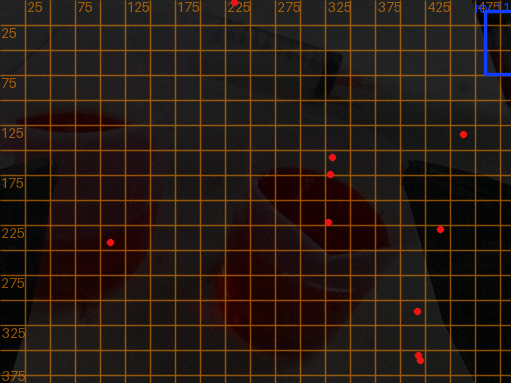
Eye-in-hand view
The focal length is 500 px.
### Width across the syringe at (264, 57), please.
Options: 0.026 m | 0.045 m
0.045 m

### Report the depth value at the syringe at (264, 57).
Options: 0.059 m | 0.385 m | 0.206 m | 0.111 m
0.385 m

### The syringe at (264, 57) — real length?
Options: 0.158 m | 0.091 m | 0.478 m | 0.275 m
0.158 m

